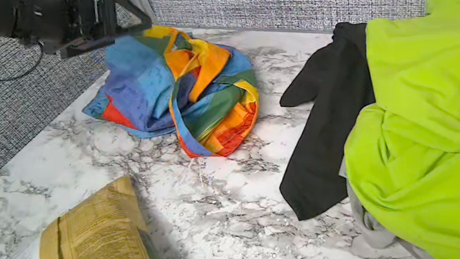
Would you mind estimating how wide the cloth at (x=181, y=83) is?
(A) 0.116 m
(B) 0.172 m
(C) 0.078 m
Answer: (B)
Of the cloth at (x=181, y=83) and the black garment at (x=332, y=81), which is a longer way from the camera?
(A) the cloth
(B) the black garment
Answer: (A)
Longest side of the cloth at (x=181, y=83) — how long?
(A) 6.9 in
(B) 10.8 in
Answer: (B)
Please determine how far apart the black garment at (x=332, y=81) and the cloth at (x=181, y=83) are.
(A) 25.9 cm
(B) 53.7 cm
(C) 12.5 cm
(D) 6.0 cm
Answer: (A)
